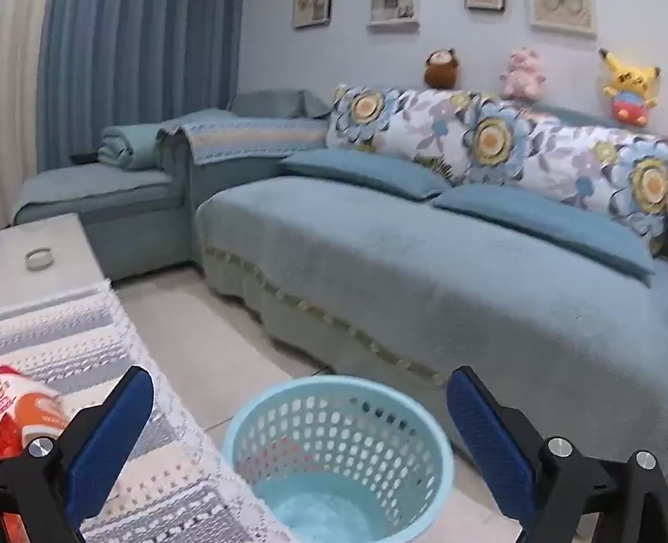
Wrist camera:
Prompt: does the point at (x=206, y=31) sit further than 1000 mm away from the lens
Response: yes

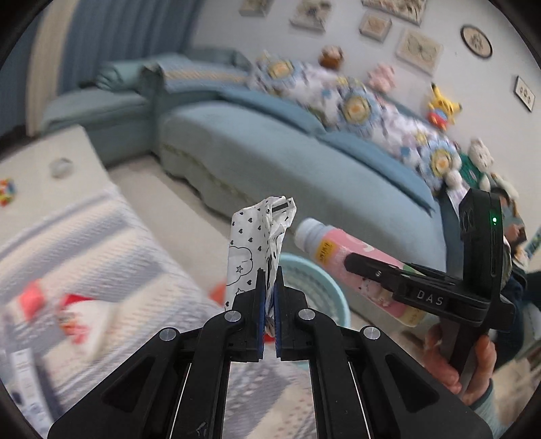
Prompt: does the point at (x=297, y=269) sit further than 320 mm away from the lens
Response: yes

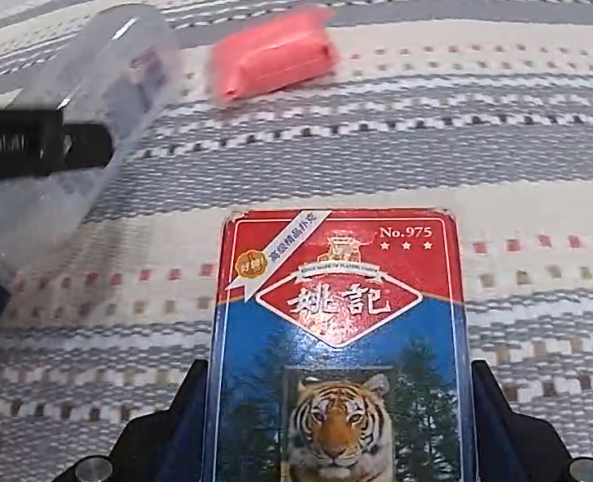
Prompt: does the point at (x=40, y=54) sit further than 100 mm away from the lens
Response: yes

